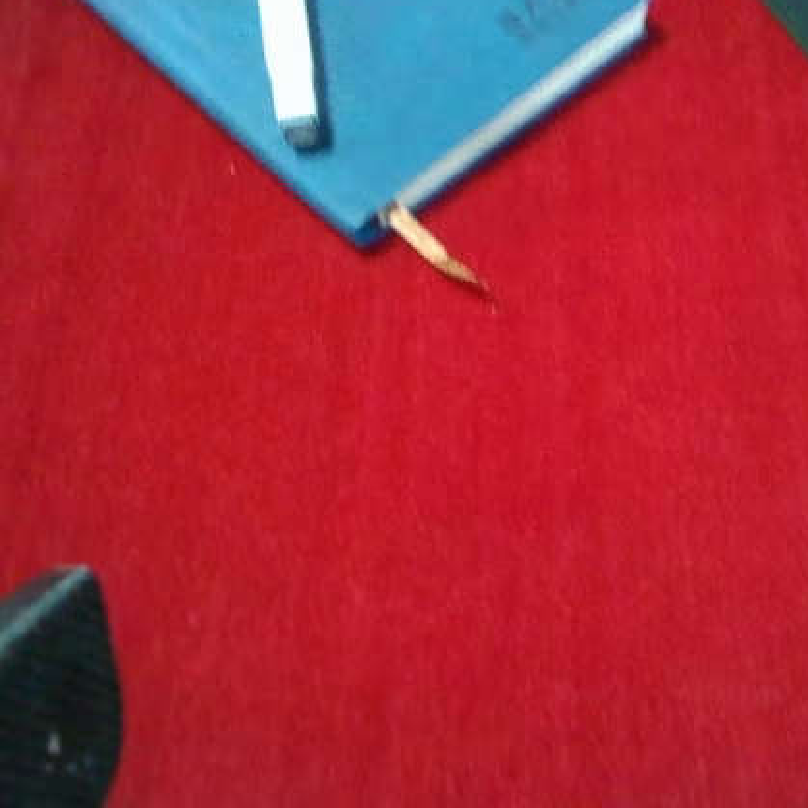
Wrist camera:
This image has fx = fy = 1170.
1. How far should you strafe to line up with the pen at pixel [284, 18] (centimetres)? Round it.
10 to the left
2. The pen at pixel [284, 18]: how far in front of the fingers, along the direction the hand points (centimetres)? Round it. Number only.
34
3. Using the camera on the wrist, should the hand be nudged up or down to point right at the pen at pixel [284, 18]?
up
